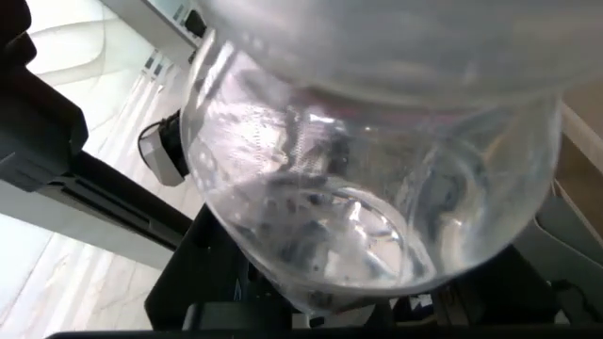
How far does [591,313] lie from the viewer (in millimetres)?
804

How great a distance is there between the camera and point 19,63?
21.9 cm

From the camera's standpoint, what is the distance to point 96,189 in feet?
0.923

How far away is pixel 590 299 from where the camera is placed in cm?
81.8

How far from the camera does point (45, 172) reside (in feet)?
0.814

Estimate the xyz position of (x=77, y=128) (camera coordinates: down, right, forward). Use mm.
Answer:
(-33, -186, 254)

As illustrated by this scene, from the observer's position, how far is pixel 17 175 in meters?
0.244

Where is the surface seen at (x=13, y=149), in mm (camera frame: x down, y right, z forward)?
(-14, -215, 227)

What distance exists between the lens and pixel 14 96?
0.216 m

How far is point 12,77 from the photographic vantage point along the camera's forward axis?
0.215 m

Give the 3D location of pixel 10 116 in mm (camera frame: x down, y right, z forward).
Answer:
(-37, -207, 217)

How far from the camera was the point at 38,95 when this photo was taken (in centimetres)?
22.8
